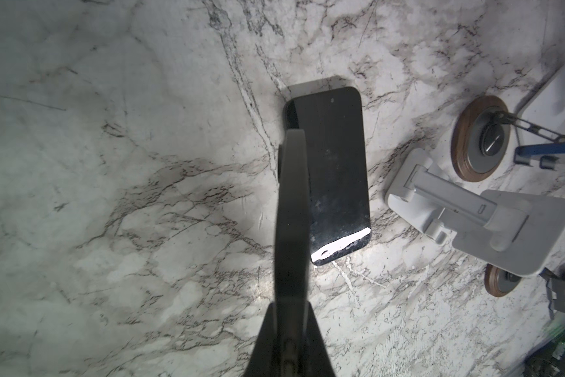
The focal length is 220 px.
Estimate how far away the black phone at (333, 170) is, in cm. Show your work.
Physical span ≈ 14.4 cm
Edges: (319, 92), (349, 253)
Span in the image = √((349 - 319)² + (253 - 92)²) = 164 px
Depth = focal length × physical span / span in the image = 220 × 14.4 / 164 = 19.3 cm
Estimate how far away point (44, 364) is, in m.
0.158
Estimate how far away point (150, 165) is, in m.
0.155
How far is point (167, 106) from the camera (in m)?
0.151
